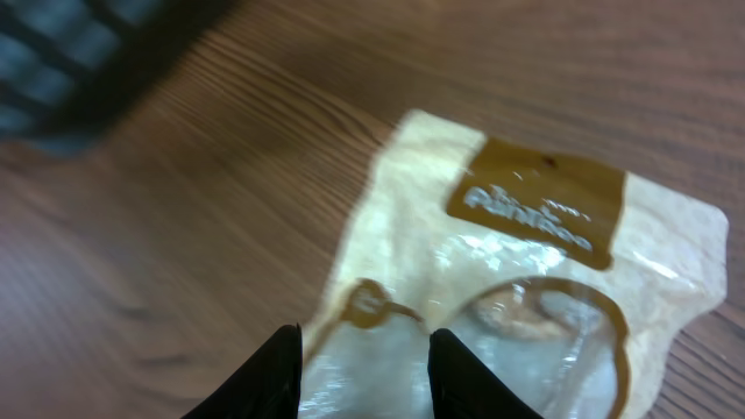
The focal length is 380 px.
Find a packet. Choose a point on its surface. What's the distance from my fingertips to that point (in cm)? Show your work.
Where the fingertips would meet: at (368, 346), depth ~ 9.5 cm
Packet: at (524, 248), depth ~ 15.6 cm
Ahead = object depth - fingertip depth = 15.6 - 9.5 = 6.1 cm
Right of the fingertips ~ 6.4 cm
Down from the fingertips ~ -1.8 cm
Distance = sqrt(ahead**2 + right**2 + down**2) = sqrt(6.1**2 + 6.4**2 + (-1.8)**2) = 9.0 cm
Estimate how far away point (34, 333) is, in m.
0.219
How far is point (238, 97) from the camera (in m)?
0.256
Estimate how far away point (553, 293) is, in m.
0.148
